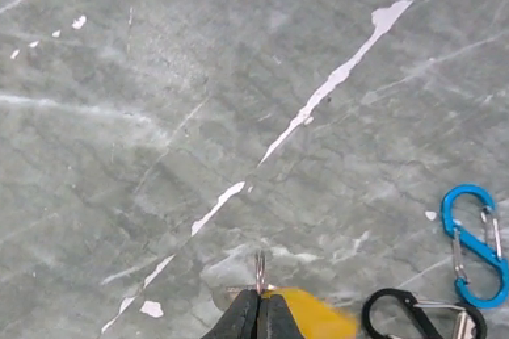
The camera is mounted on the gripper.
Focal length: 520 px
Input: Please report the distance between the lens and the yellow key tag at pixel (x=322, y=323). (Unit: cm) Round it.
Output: The yellow key tag at pixel (x=322, y=323) sits about 21 cm away.
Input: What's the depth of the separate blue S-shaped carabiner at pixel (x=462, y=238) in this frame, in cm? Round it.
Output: About 21 cm.
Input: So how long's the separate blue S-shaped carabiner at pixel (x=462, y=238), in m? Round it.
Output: close to 0.05 m
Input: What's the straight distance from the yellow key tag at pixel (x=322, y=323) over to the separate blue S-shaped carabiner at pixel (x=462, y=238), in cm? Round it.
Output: About 7 cm.
